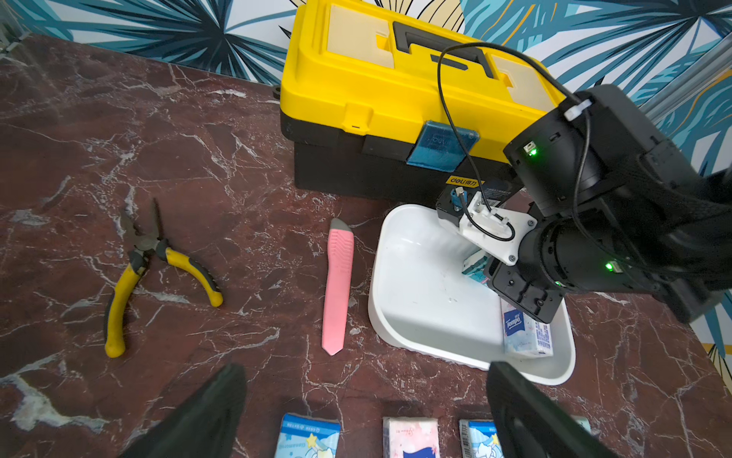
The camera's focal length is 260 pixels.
Could you estimate how far the spot at pixel x=388, y=221 is from the camera (cm)? No need to be exact. Digits only.
31

Which has the larger depth value, the spot at pixel x=236, y=211 or the spot at pixel x=258, y=342?
spot at pixel x=236, y=211

Which is at less depth: the spot at pixel x=389, y=441 or the spot at pixel x=181, y=152?
spot at pixel x=389, y=441

i need the depth for the spot at pixel x=420, y=83
(Unit: cm) No need to be exact. Digits only.
25

How far is it from the spot at pixel x=258, y=342 over to the spot at pixel x=388, y=221 (cm)? No need to be exact. Digits only.
19

What is the distance between the camera and the spot at pixel x=276, y=442 (cm)? No need to be exact. Digits only.
24

